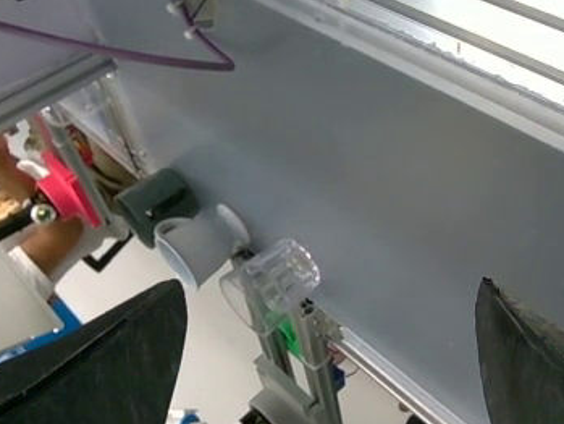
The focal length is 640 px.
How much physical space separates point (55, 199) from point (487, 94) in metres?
1.292

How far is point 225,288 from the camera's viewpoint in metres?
0.738

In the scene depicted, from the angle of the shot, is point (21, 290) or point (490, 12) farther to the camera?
point (21, 290)

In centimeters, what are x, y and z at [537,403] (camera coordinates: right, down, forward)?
(3.9, 2.9, 9.3)

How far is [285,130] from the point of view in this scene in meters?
0.599

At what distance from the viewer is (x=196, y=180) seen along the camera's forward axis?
904 millimetres

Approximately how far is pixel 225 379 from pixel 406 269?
1845 millimetres

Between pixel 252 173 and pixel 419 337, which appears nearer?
pixel 419 337

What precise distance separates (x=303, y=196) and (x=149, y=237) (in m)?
0.326

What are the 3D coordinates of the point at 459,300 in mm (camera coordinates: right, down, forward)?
(152, 75, 528)

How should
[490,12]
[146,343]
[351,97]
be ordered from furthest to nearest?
[351,97] → [490,12] → [146,343]

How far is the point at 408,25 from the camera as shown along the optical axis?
0.388 meters

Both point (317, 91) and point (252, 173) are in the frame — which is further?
point (252, 173)

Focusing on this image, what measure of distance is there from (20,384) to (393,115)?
39.4 cm

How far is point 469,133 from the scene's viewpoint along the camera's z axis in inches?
15.71

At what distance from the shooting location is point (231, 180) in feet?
2.601

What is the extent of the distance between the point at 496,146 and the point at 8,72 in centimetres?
65.8

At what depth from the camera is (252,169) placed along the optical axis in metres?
0.719

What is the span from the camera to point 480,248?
18.14 inches

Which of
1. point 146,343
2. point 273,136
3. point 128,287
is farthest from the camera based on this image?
point 128,287

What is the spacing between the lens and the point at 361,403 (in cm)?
210.0

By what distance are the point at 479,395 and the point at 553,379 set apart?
0.563 metres

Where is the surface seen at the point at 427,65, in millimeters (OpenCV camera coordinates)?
(92, -93, 395)
